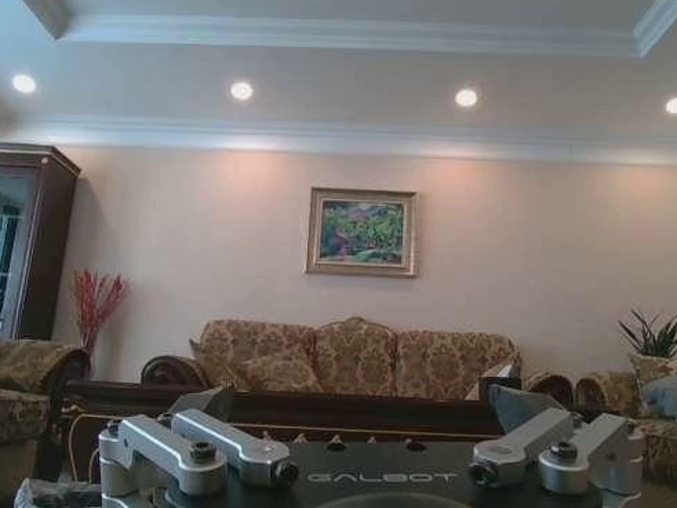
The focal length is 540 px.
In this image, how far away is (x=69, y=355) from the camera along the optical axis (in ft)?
7.768

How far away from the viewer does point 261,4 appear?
312.5 cm

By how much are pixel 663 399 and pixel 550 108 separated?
2.342 metres

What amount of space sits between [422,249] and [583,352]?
1347 mm

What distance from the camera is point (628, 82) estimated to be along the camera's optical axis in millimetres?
3485

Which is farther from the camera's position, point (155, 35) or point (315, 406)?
point (155, 35)

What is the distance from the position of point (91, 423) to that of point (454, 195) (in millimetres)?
3087

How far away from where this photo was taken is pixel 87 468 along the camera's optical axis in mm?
1636

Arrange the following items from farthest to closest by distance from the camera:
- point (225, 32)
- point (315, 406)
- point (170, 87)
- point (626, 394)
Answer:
1. point (170, 87)
2. point (225, 32)
3. point (626, 394)
4. point (315, 406)

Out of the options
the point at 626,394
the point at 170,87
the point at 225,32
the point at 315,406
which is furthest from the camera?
the point at 170,87

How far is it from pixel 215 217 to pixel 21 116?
1.789m

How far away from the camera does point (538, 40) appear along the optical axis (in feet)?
10.591

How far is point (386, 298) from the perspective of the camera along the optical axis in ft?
12.761

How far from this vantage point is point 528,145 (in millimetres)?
4172

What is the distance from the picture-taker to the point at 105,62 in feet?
11.563

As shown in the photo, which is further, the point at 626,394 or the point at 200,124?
the point at 200,124

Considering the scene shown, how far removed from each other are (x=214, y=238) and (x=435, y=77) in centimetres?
191.5

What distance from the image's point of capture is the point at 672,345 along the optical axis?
3436 mm

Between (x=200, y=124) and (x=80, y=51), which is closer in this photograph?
(x=80, y=51)

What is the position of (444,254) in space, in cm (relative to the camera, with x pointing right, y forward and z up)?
(77.7, 396.8, -0.4)

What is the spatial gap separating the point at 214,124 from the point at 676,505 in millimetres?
3708

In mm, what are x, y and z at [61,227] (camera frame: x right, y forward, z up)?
(-2021, 3921, 197)

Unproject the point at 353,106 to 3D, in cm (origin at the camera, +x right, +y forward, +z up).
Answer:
(10.9, 394.4, 106.4)
